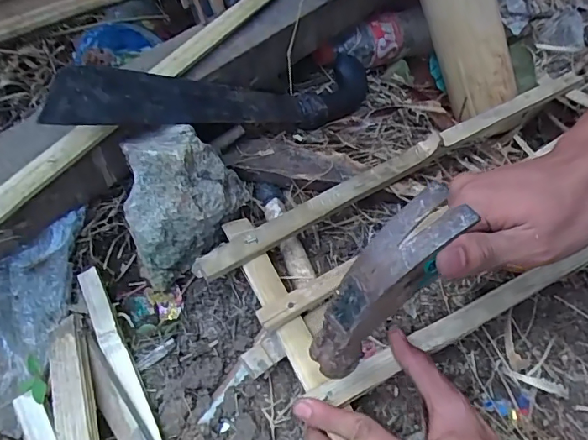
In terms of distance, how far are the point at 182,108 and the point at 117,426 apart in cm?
23.8

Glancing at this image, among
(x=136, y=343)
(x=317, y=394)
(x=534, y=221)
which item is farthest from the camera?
(x=136, y=343)

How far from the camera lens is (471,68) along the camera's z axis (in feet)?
1.702

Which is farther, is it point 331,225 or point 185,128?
point 331,225

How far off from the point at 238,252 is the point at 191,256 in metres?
0.057

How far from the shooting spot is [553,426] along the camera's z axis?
0.343 m

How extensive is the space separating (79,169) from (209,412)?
0.680 feet

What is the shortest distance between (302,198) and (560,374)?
0.833 ft

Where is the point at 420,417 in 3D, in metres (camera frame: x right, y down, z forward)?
(0.091, 0.143, 0.342)

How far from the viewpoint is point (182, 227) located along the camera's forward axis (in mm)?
369

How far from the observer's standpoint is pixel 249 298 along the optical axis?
389mm

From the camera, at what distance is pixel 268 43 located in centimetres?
44.3

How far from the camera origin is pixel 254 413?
0.338 meters

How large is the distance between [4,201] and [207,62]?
0.195 metres

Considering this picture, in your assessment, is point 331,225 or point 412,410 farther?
point 331,225

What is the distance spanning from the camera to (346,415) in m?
0.301

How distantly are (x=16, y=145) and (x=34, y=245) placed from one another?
0.079 m

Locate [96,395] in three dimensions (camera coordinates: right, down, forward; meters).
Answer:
(-0.133, 0.118, 0.317)

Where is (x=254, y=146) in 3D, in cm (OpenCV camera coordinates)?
(-3.7, -7.0, 44.7)

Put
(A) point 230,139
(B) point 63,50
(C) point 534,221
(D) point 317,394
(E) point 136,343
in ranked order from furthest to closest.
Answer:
(B) point 63,50 → (A) point 230,139 → (E) point 136,343 → (D) point 317,394 → (C) point 534,221

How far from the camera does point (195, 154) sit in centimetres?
35.7

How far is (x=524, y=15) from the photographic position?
0.714 meters
